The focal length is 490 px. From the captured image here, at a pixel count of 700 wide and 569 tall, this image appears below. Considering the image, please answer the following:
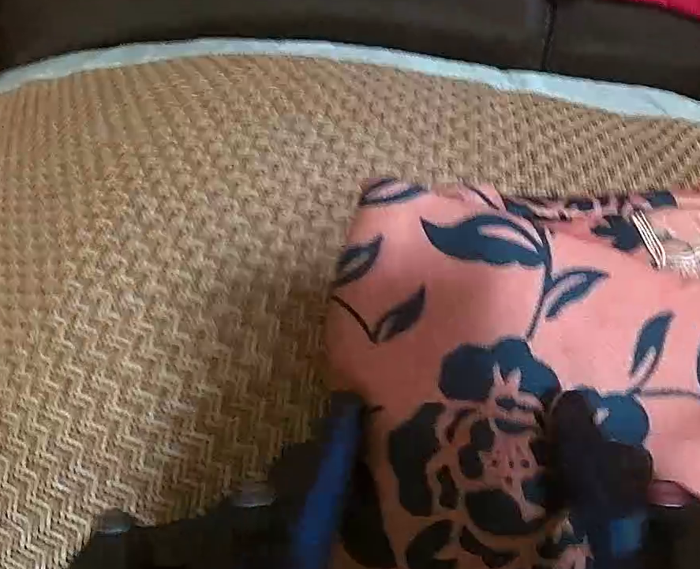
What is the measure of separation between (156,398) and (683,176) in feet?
0.82

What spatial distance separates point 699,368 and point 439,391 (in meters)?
0.07

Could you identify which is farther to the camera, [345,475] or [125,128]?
[125,128]

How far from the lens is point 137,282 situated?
6.42 inches

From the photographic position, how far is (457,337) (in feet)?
0.39

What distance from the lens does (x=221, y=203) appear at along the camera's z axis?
0.606ft

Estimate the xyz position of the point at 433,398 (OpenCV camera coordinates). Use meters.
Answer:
(0.019, 0.028, 0.113)

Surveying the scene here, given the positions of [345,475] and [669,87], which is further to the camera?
[669,87]

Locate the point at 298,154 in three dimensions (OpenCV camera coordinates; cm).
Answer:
(-2.3, -5.5, 20.1)

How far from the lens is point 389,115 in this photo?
21.9 centimetres

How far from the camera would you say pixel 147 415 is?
5.30 inches

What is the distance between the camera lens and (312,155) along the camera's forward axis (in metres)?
0.20

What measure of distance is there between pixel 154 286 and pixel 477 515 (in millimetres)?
127

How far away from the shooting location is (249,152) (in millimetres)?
204

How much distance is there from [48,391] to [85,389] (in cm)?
1.6

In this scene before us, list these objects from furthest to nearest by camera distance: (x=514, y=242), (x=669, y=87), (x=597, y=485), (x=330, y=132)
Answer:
(x=669, y=87), (x=330, y=132), (x=514, y=242), (x=597, y=485)

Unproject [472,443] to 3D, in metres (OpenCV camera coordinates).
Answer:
(0.027, 0.037, 0.106)

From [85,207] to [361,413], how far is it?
15.6 cm

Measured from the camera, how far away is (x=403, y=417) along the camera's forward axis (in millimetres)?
112

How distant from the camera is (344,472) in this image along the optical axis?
97 millimetres

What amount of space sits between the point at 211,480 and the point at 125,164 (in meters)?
0.15

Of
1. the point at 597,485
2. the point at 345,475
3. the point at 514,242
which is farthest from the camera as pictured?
the point at 514,242
